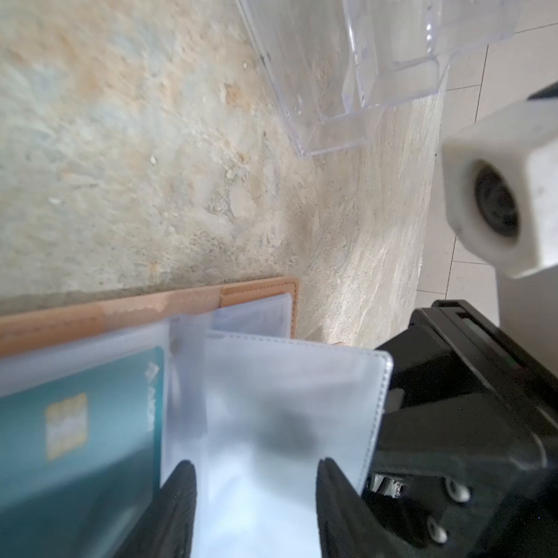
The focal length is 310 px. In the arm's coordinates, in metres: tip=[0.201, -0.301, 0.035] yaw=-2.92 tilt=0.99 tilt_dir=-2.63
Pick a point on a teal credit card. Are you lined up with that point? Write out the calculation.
Teal credit card: at (27, 475)
Spot straight below the gripper: (186, 441)
Offset right in the image ≈ -0.046 m
Offset up in the image ≈ 0.021 m (as if seen from straight overhead; perspective puts the point's pixel below the landing spot)
Image right, in the arm's axes = (cos(yaw), sin(yaw)) = (cos(-2.92), sin(-2.92)) = (-0.976, -0.220)
Image up, in the arm's axes = (-sin(yaw), cos(yaw)) = (0.220, -0.976)
Move = offset right × image right + offset up × image up = -0.046 × (-0.976, -0.220) + 0.021 × (0.220, -0.976) = (0.050, -0.010) m
Goal = tip + move = (0.201, -0.301) + (0.050, -0.010) = (0.251, -0.311) m
Distance to move = √(0.050² + (-0.010)²) = 0.051 m
Lined up (within 0.02 m)? 0.051 ≥ 0.02, so no
